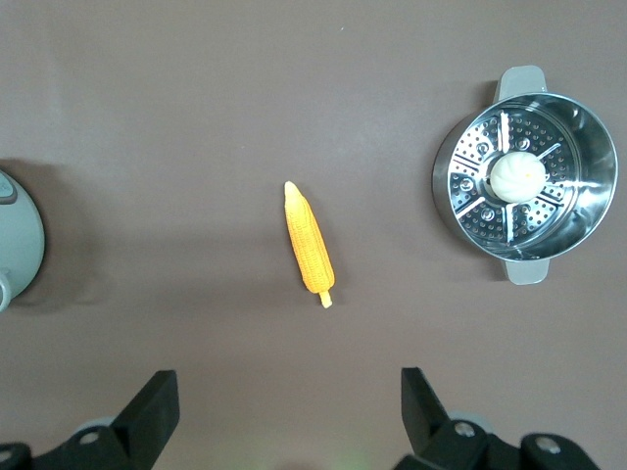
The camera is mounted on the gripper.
**What depth would a depth sensor at the camera report for the spot located at (516, 177)?**
0.551 m

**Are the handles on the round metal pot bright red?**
No, the pot's handles are a pale grey, not bright red.

**The spot located at (516, 177) and the steamer pot located at (578, 117): distance?**
0.114 m

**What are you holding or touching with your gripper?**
Nothing at all.

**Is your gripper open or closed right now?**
My gripper is open, with its two jaws well apart.

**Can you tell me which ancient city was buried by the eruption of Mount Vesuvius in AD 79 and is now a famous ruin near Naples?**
That city was Pompeii.

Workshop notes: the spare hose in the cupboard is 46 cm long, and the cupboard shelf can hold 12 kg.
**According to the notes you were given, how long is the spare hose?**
The spare hose is 46 cm long.

